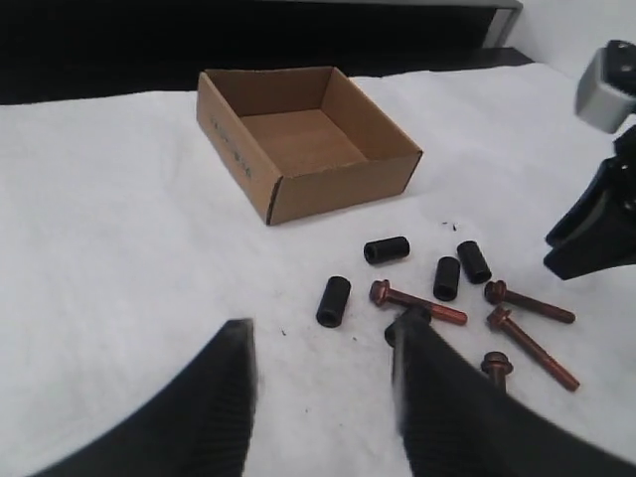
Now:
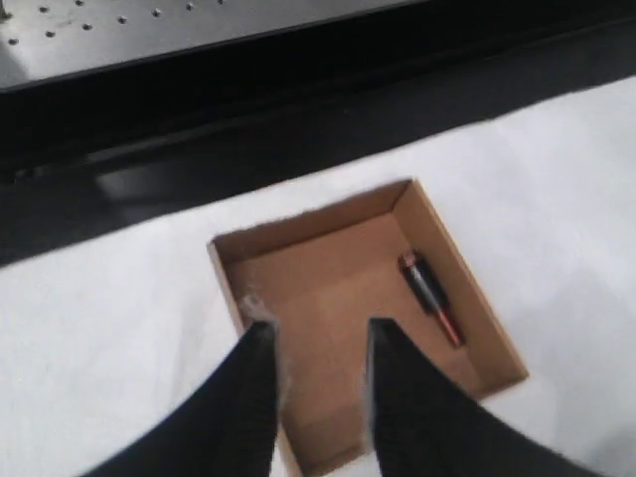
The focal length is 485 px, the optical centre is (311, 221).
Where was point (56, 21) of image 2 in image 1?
out of view
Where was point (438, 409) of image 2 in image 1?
on the gripper
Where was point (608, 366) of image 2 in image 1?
[469, 175]
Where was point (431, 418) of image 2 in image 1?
on the gripper
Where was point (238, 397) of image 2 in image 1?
on the gripper
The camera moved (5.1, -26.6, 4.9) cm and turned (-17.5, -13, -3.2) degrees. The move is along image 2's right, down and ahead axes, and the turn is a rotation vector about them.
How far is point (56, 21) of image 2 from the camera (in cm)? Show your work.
Same point in image 1: out of view, so can't triangulate
Depth ≈ 33.3 cm
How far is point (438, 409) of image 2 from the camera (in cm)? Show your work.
Same point in image 1: it moves with the camera, so can't triangulate
Depth ≈ 7.6 cm
